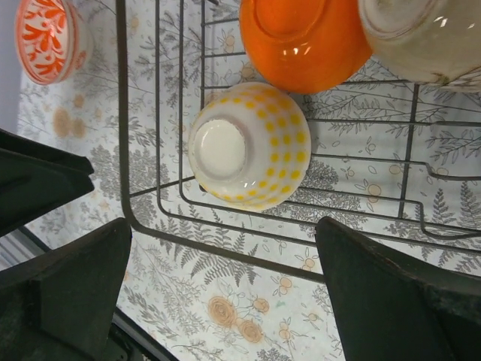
### In the photo, does the pink patterned bowl at (54, 40) need to be moved right or left to come in line with the stationary gripper?
right

### In the photo, is the pink patterned bowl at (54, 40) further right or further left than the orange bowl at (307, 47)?
left

### quick depth q: does the pink patterned bowl at (54, 40) need to go farther from the cam or closer to the cam to get to the orange bowl at (307, 47)?
closer

